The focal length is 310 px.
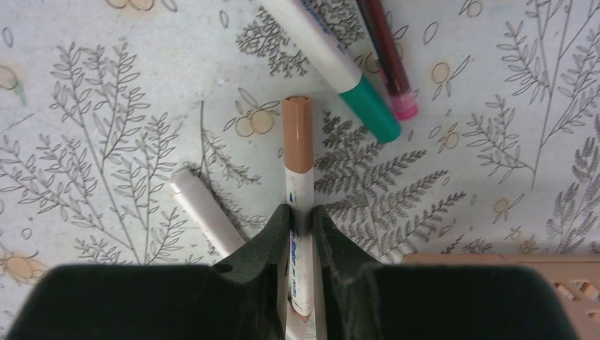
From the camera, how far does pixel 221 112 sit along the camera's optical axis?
0.13m

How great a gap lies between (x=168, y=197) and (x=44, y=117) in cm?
5.5

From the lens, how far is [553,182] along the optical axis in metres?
0.17

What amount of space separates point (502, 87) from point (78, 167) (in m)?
0.19

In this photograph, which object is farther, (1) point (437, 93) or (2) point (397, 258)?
(2) point (397, 258)

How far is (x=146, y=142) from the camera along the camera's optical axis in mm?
127

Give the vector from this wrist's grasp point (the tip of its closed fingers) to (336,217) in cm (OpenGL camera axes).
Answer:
(1.8, -0.4, -0.8)

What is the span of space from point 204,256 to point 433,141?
0.416 ft

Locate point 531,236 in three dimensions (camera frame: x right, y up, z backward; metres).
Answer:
(0.138, -0.038, -0.183)

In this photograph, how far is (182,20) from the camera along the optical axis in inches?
4.33

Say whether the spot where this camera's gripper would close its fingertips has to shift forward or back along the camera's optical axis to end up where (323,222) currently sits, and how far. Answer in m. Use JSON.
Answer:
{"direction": "back", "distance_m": 0.035}

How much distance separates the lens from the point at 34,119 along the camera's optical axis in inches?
4.60

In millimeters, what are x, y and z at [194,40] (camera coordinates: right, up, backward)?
(-40, 49, -113)

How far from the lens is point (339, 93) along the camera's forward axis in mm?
125

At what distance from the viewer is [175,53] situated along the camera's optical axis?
0.374 ft

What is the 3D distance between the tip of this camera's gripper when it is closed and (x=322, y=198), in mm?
12

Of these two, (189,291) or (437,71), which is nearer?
(189,291)

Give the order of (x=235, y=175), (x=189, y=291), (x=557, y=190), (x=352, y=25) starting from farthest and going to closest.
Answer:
(x=557, y=190) → (x=235, y=175) → (x=352, y=25) → (x=189, y=291)

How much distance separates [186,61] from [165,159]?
4.2 centimetres

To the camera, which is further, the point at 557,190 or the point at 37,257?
the point at 557,190

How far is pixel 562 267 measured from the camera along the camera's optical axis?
0.605 ft

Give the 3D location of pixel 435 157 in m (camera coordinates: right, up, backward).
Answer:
(0.065, 0.008, -0.150)

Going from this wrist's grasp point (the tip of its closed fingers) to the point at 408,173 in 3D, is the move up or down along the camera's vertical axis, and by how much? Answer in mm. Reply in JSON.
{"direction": "up", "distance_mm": 18}

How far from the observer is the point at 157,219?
143mm

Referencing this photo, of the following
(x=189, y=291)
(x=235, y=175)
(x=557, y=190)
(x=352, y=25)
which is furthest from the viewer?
(x=557, y=190)

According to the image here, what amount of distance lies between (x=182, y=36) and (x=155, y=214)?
79mm

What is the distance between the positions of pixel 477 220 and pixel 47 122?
210mm
